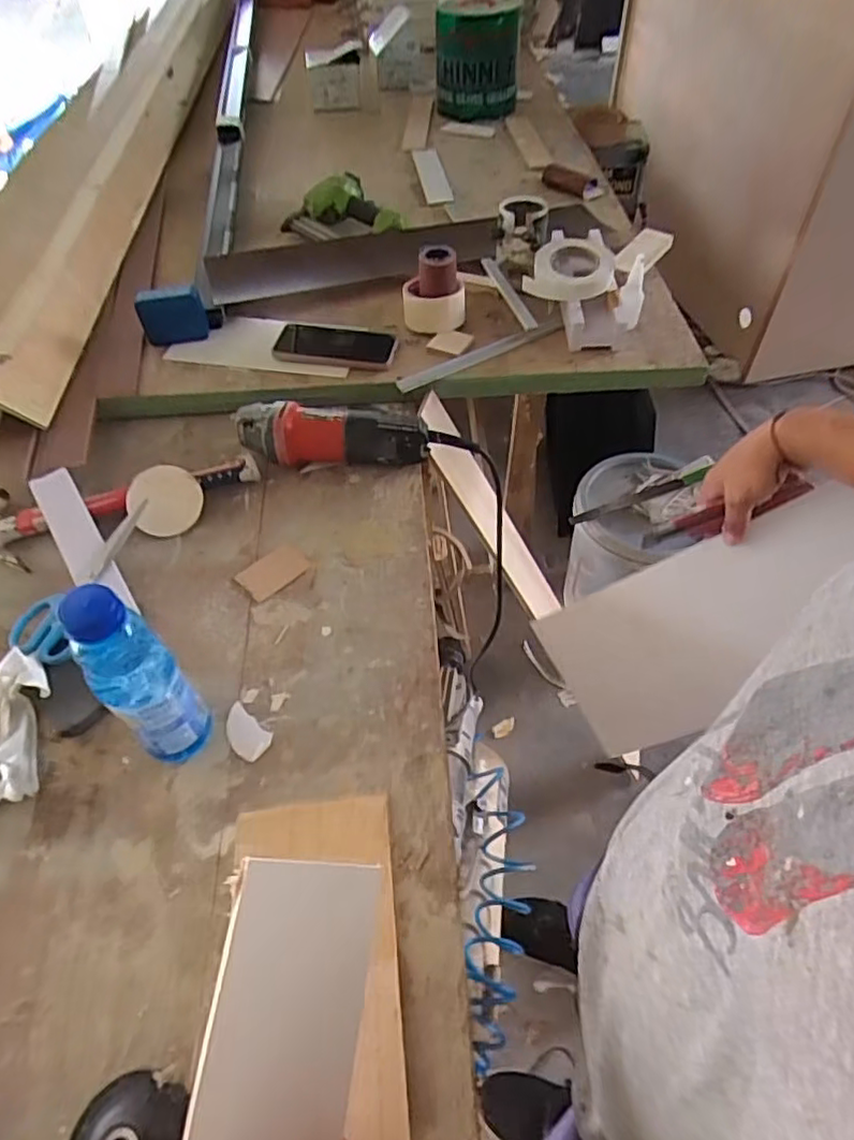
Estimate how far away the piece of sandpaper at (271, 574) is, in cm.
73.5
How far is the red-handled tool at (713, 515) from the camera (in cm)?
65.4
